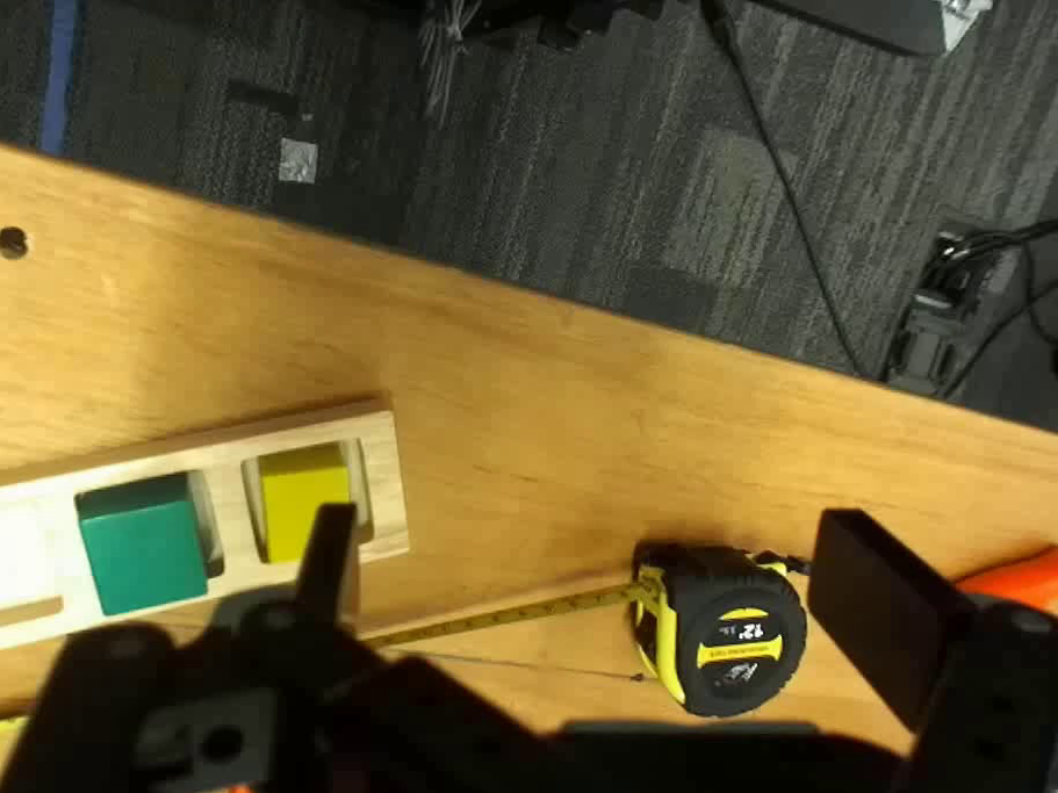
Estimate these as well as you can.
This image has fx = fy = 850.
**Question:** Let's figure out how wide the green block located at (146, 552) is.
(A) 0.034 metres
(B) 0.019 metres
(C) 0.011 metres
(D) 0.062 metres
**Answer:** A

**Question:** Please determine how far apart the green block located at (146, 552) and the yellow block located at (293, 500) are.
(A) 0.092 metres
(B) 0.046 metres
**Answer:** B

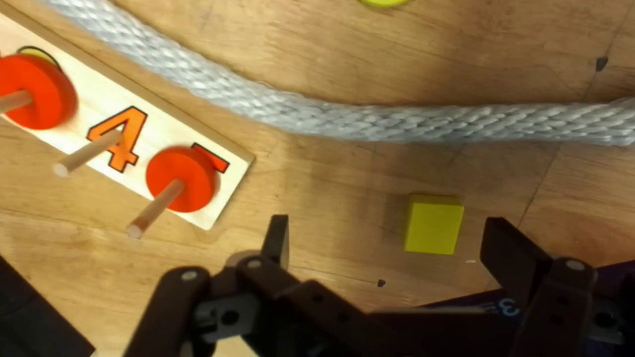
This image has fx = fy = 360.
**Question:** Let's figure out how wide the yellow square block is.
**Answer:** 0.028 metres

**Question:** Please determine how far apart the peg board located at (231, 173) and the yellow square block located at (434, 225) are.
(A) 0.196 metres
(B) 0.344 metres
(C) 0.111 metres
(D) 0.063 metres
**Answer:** C

